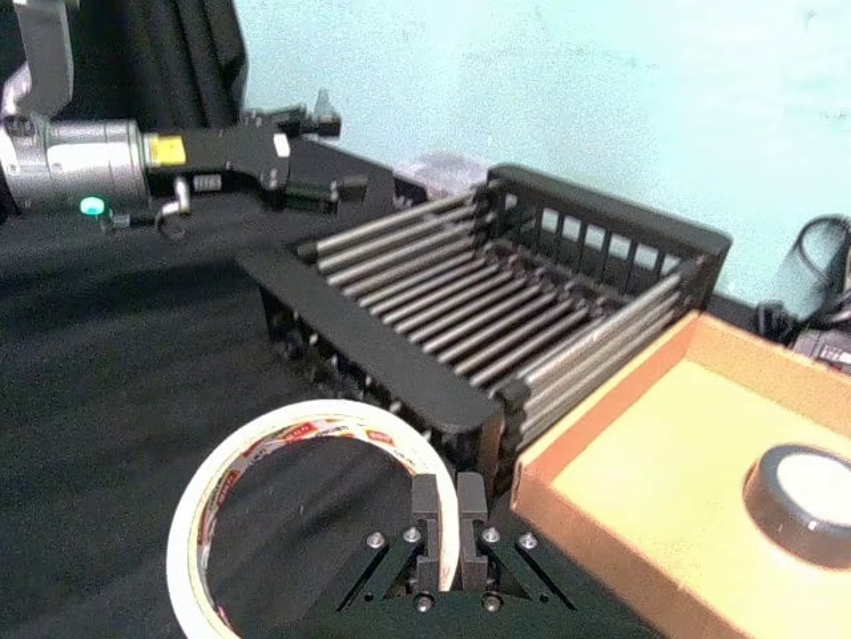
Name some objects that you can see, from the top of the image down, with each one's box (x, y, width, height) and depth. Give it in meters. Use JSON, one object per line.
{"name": "clear plastic container", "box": [394, 150, 97, 50], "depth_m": 0.582}
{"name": "black dish rack", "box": [239, 165, 492, 329], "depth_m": 0.411}
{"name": "cardboard box", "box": [512, 313, 339, 326], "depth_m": 0.296}
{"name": "black tape roll", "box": [743, 445, 108, 123], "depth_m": 0.250}

